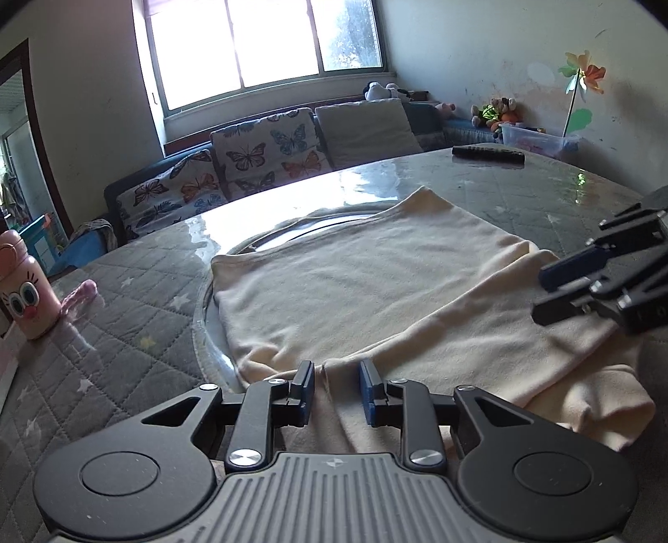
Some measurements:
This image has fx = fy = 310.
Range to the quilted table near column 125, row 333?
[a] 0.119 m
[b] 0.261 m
[b] 0.261 m
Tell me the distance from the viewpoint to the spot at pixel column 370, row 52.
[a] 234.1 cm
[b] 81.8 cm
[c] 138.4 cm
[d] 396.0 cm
[a] 234.1 cm
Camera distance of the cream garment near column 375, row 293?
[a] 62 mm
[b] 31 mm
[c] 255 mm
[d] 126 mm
[c] 255 mm
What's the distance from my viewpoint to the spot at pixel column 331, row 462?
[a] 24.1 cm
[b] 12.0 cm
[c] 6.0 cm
[c] 6.0 cm
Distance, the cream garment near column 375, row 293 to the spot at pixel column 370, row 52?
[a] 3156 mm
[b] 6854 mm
[a] 3156 mm
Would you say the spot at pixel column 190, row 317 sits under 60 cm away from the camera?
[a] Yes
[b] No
[a] Yes
